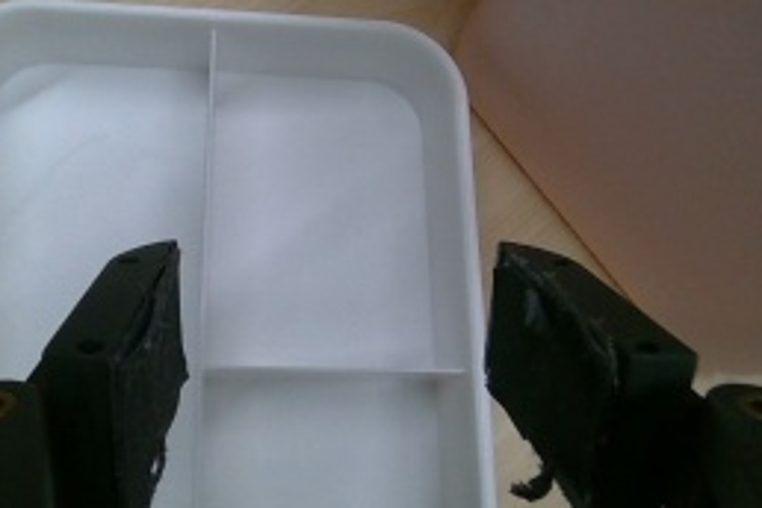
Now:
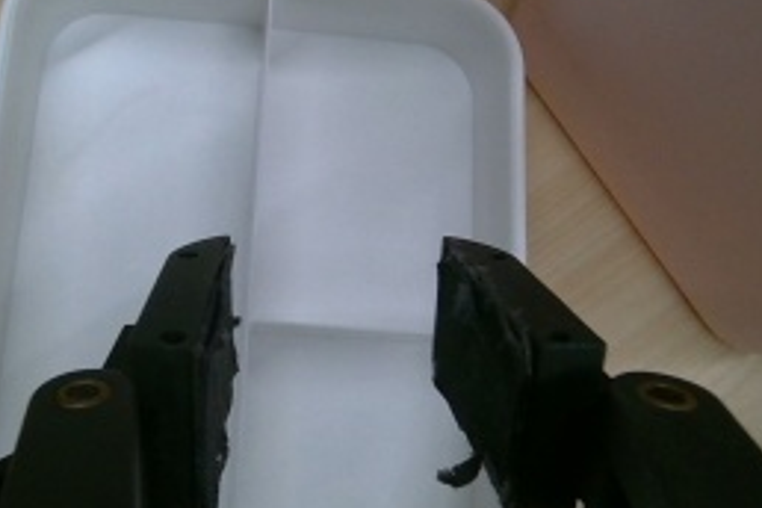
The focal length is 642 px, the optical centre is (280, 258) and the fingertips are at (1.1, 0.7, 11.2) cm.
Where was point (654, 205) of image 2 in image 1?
[606, 228]
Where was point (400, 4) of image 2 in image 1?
[343, 43]
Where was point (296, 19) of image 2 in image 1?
[242, 61]
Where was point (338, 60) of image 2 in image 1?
[286, 101]
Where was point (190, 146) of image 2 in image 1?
[139, 192]
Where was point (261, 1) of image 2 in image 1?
[205, 45]
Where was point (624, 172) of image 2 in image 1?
[575, 197]
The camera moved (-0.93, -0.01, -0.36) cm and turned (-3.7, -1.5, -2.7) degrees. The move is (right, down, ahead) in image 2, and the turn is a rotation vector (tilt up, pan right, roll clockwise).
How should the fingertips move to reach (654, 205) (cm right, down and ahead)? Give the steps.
Match in image 1: (606, 228)
Lens distortion: small
Without the rotation = (606, 228) rotated by (3.7, 1.5, 2.7) degrees = (631, 202)
Shift in x = 631 − 654 = -23 px
Pixels from centre = 631 − 280 = 351 px
Depth = (focal length × move right − pixels from centre × move ahead) ÷ shift = (642 × (-0.93) − 351 × (-0.36)) ÷ (-23) = (-597.06 − (-126.36)) ÷ (-23) = -470.7 ÷ (-23) = 20.5 cm
Right of the camera ≈ 12.1 cm
Down from the camera ≈ -1.7 cm
From the fingertips = (right, down, depth) − fingertips = (12.1, -1.7, 20.5) − (1.1, 0.7, 11.2) = (11.0, -2.4, 9.3) cm
Would the fingertips close on that exact spot? no
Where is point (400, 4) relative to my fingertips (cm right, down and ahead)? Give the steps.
Match in image 1: (343, 43)
Lens distortion: small
Without the rotation = (343, 43) rotated by (3.7, 1.5, 2.7) degrees = (373, -1)
Shift in x = 373 − 400 = -27 px
Pixels from centre = 373 − 280 = 93 px
Depth = (focal length × move right − pixels from centre × move ahead) ÷ shift = (642 × (-0.93) − 93 × (-0.36)) ÷ (-27) = (-597.06 − (-33.48)) ÷ (-27) = -563.58 ÷ (-27) = 20.9 cm
Right of the camera = (x − centre x) × depth ÷ focal length = (400 − 280) × 20.9 ÷ 642 = 3.9 cm
Down from the camera = (y − centre y) × depth ÷ focal length = (4 − 258) × 20.9 ÷ 642 = -8.3 cm
From the fingertips = (right, down, depth) − fingertips = (3.9, -8.3, 20.9) − (1.1, 0.7, 11.2) = (2.8, -9.0, 9.7) cm
Would the fingertips close on that exact spot? no
